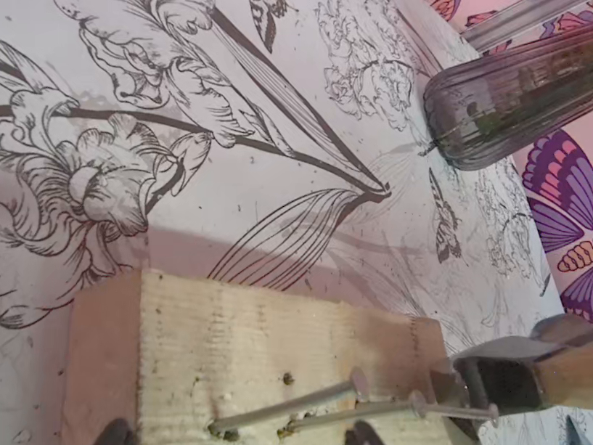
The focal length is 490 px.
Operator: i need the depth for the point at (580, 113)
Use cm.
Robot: 47.2
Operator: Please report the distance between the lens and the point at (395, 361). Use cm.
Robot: 24.1
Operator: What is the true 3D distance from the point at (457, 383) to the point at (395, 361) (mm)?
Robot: 45
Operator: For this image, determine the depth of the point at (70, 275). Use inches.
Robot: 6.4
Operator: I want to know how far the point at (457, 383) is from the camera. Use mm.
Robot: 266
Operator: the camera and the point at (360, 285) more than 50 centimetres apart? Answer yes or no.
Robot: no
